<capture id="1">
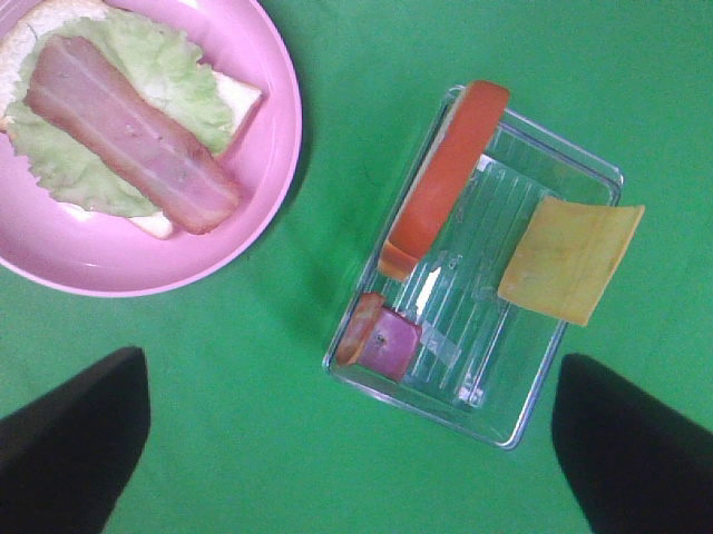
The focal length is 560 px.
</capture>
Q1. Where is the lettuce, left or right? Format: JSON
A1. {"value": "left"}

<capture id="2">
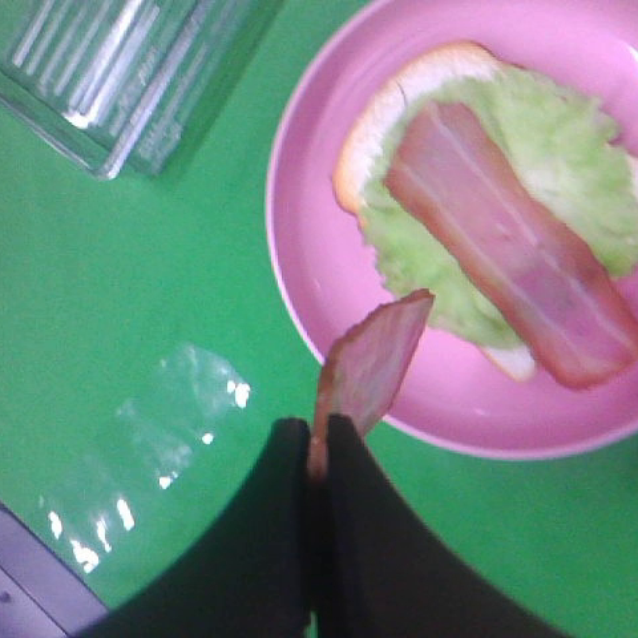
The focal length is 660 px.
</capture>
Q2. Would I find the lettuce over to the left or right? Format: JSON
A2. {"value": "right"}

